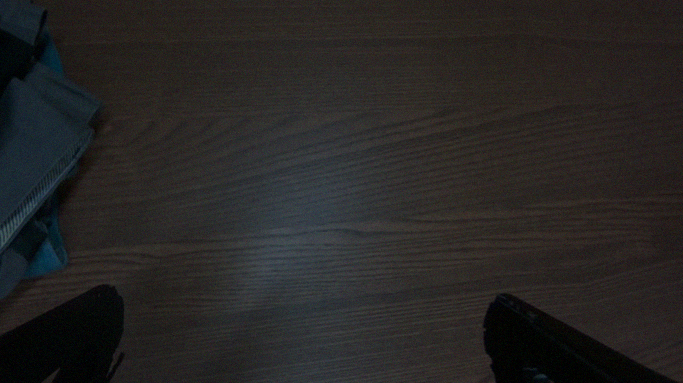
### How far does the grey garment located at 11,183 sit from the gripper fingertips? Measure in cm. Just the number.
27.5

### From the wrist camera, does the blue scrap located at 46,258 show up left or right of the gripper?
left

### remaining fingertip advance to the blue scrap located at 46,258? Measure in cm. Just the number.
17.2

